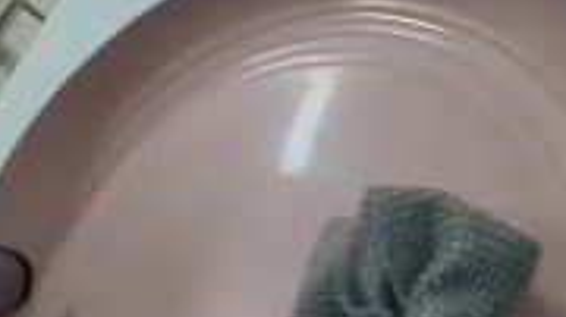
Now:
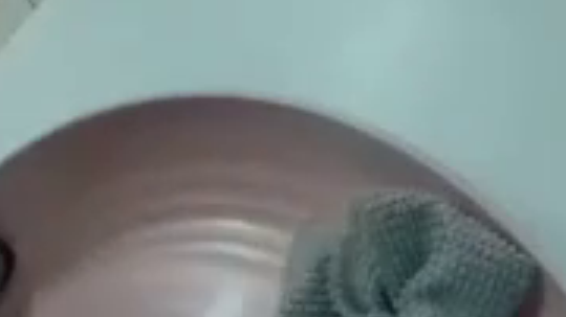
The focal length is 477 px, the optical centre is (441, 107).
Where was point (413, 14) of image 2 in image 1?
out of view
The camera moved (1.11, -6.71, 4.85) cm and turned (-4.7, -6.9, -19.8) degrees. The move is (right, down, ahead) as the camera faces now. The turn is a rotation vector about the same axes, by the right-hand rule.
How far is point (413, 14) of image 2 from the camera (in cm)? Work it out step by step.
In image 1: out of view, so can't triangulate
Estimated depth ≈ 18.9 cm
